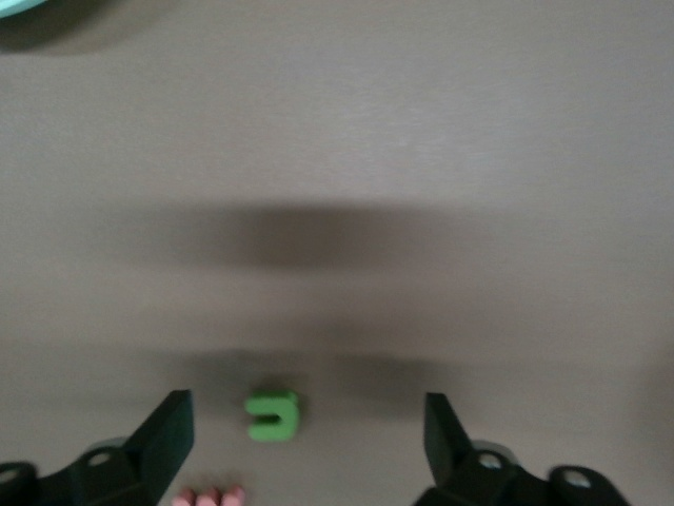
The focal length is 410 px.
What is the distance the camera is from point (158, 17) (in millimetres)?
178

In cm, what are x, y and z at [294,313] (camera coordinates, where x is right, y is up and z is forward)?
(-2.2, -2.8, 19.7)

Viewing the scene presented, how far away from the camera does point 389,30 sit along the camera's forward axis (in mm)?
174

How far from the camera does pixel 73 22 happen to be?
181 mm

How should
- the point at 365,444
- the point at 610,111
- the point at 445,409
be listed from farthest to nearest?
the point at 365,444 → the point at 610,111 → the point at 445,409

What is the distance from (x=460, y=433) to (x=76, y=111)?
20.9 centimetres

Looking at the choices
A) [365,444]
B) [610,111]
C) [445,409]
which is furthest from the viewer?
[365,444]

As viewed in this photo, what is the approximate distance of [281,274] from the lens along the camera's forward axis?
0.194 meters

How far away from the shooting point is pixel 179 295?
199 millimetres

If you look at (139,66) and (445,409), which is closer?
(445,409)

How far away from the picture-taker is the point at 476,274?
189 millimetres

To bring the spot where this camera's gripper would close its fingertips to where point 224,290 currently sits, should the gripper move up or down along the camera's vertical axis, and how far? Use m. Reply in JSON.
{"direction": "up", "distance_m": 0.042}

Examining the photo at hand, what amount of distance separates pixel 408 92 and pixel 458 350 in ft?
0.398

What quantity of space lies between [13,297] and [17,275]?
0.039 ft

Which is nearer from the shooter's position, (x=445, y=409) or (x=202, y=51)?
(x=445, y=409)

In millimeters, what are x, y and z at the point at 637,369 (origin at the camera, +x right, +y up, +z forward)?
(141, -54, 191)

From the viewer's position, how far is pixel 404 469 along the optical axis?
0.207 meters

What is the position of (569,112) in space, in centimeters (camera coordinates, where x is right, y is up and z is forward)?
(9.9, 6.2, 17.5)

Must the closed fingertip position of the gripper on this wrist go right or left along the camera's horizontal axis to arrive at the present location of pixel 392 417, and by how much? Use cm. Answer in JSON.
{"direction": "right", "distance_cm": 3.7}

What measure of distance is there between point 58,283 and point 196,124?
0.106 meters

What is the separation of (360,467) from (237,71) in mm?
201

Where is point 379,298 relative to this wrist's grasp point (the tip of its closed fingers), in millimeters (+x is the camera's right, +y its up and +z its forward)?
(30, 39, 29)

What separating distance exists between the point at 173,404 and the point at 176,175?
0.104m

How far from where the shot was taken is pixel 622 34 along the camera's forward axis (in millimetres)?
168

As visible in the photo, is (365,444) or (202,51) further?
(365,444)

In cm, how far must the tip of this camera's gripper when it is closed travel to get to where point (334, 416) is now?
4.7

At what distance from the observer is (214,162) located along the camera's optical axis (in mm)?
187
